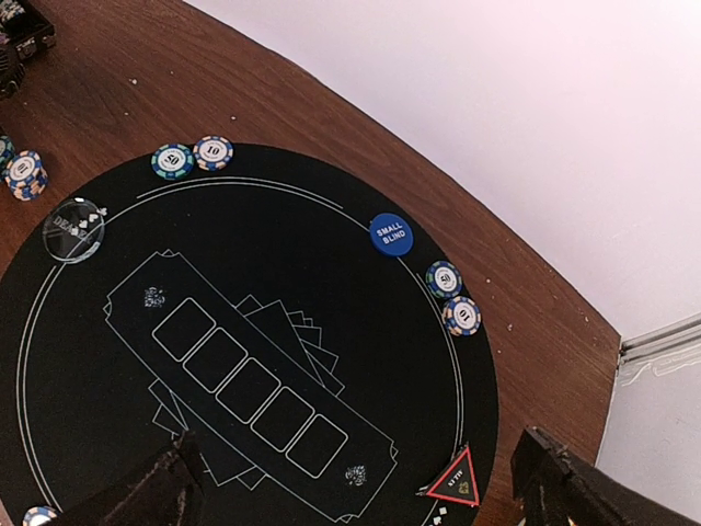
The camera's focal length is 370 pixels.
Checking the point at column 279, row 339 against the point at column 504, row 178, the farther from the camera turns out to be the point at column 504, row 178.
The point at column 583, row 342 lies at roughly 43 cm from the camera.
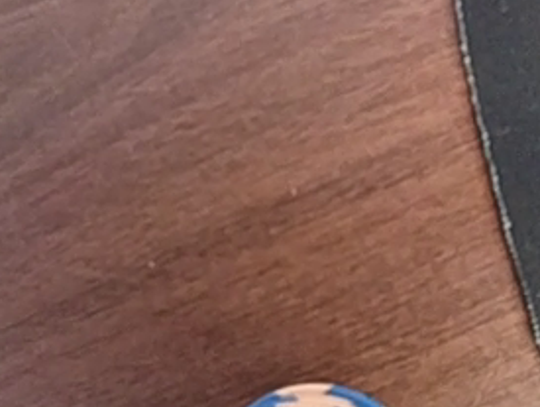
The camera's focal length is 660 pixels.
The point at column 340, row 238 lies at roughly 12 cm from the camera.
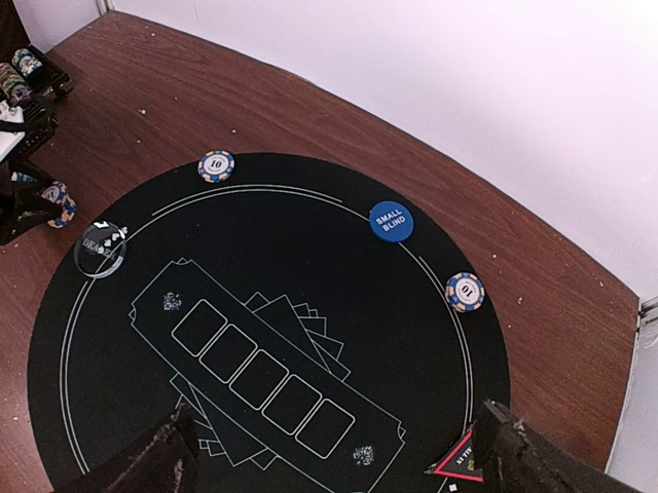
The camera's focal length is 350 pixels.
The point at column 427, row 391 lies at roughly 29 cm from the camera.
